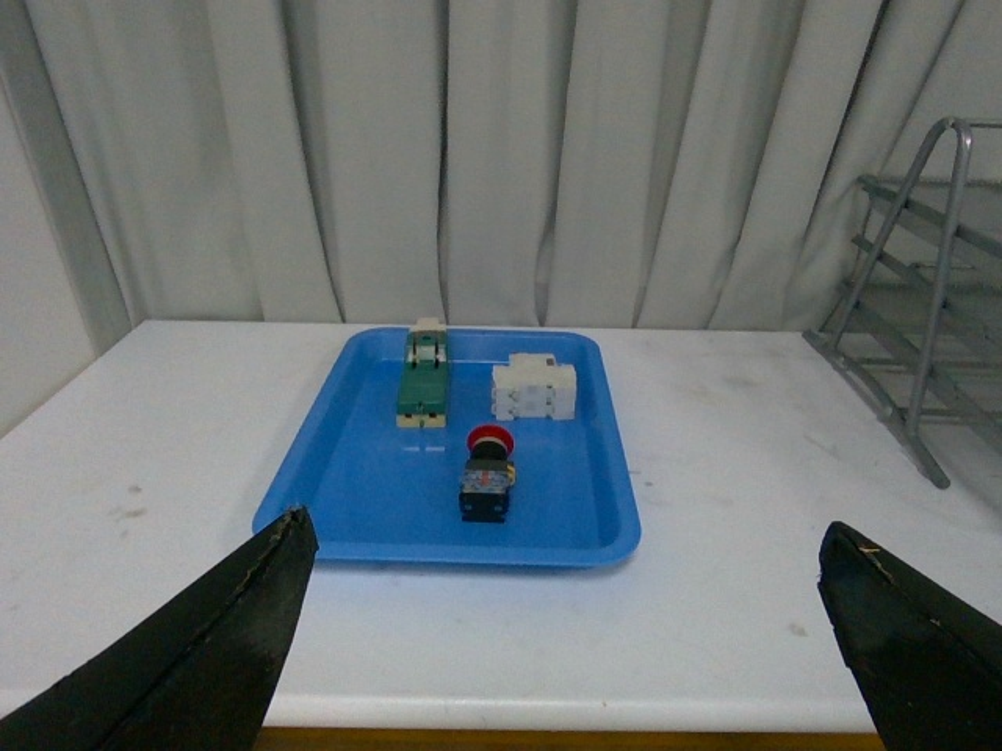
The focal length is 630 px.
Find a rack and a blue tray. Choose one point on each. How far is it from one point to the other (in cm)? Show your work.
Rack: at (944, 363), depth ≈ 53.1 cm
Blue tray: at (378, 484), depth ≈ 50.8 cm
Gap in the image plane ≈ 49.1 cm
Depth gap = 53.1 − 50.8 = 2.3 cm
Total distance = √(gap in the image plane² + depth gap²) = √(49.1² + 2.3²) = 49.2 cm
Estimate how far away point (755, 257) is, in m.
0.678
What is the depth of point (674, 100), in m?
0.601
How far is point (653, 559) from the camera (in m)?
0.444
